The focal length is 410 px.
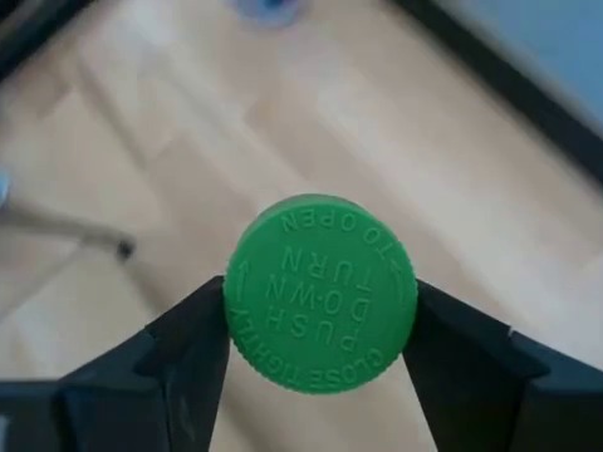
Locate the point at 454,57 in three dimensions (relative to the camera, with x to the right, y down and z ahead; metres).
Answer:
(0.113, -0.126, 0.310)

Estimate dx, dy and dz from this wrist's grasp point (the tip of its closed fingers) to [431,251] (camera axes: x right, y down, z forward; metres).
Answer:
(0.087, 0.000, 0.183)

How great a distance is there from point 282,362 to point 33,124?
378 mm

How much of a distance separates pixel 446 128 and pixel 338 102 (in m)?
0.08

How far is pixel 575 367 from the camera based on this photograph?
0.208 ft

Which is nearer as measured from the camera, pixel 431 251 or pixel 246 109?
pixel 431 251

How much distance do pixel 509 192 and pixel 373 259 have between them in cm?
23.9

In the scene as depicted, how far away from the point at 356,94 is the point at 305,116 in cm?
4.2

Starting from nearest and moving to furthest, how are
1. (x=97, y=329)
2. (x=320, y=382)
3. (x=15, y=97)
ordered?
1. (x=320, y=382)
2. (x=97, y=329)
3. (x=15, y=97)

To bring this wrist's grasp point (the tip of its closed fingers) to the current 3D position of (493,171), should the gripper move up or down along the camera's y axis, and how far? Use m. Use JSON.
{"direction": "up", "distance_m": 0.057}

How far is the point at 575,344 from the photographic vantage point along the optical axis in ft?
0.89

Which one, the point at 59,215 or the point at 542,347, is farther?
the point at 59,215

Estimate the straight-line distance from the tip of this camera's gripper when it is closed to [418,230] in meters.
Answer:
0.20

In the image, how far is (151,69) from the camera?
34.9cm

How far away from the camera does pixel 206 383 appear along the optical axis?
0.08 meters

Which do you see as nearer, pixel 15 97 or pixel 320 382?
pixel 320 382

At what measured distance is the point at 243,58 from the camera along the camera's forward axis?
1.109 ft

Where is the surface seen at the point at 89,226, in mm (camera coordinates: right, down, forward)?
(-179, 0, 333)

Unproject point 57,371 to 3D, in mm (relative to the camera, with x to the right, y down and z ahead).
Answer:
(-168, 100, 269)

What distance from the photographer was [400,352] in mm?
95

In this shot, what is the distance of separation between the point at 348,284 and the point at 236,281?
0.03 meters

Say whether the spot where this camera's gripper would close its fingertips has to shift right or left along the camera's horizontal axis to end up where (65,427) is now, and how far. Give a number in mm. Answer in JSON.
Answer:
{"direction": "left", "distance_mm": 25}

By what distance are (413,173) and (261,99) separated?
13.3 centimetres

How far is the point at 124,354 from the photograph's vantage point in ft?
0.20

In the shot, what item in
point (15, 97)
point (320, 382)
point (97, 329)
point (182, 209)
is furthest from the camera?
point (15, 97)

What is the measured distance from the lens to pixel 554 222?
28.4 cm

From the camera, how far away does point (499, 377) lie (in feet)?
0.22
